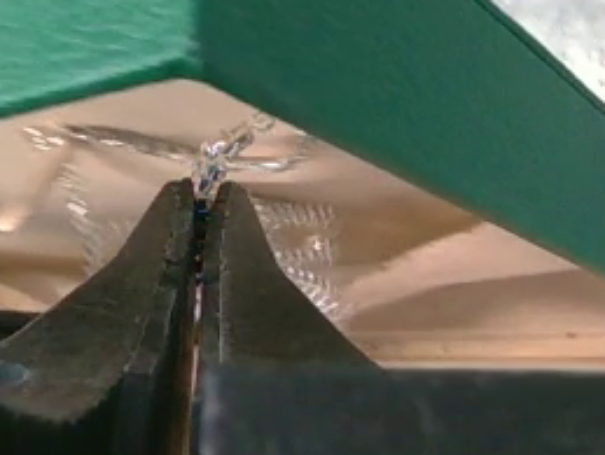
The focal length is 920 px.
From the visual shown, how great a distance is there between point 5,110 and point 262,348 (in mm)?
33

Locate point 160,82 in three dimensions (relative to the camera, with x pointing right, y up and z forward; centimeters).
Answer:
(-1.2, 1.2, 7.5)

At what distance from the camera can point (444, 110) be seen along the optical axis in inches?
4.19

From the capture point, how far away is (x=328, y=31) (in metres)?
0.09

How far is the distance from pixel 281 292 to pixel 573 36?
0.20m

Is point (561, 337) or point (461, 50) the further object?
point (561, 337)

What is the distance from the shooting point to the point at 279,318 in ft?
0.30

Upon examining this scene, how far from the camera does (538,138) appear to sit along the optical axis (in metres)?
0.13

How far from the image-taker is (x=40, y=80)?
0.269ft

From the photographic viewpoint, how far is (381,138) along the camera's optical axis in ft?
0.31

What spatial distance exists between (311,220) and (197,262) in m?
0.06

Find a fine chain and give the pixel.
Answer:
(211, 166)

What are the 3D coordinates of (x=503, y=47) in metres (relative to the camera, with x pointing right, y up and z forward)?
(0.026, 0.024, 0.121)

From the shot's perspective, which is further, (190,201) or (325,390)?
(190,201)

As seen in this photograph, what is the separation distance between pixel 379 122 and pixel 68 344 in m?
0.04

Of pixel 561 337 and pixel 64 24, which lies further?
pixel 561 337

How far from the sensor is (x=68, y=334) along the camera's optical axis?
8.7cm

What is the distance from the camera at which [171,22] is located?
2.88 inches
